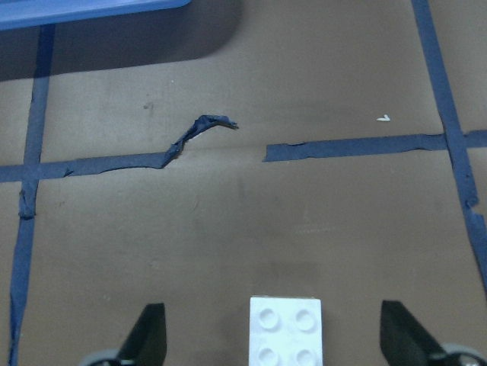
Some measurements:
Question: The gripper should point straight at the shallow blue plastic tray near (17,13). How far must it move in each in-plane direction?
Answer: 5.5 inches left; 5.8 inches up

Question: How far does the hand need to go straight ahead to be even with the shallow blue plastic tray near (17,13)?
Answer: 2.1 inches

Question: Q: fingertip offset to the matching white studded plastic brick near (284,323) in gripper frame?
Answer: 0.2 inches right; 0.1 inches down; 0.2 inches back

